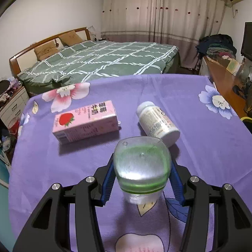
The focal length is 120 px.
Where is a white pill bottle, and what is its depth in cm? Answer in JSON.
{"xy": [157, 122], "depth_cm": 18.0}
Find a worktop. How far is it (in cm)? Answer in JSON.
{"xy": [209, 155], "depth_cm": 19.1}
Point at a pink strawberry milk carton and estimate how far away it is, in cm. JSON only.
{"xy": [84, 122], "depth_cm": 18.4}
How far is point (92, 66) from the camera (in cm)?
91.3
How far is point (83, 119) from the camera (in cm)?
18.9
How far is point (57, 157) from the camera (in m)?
0.18
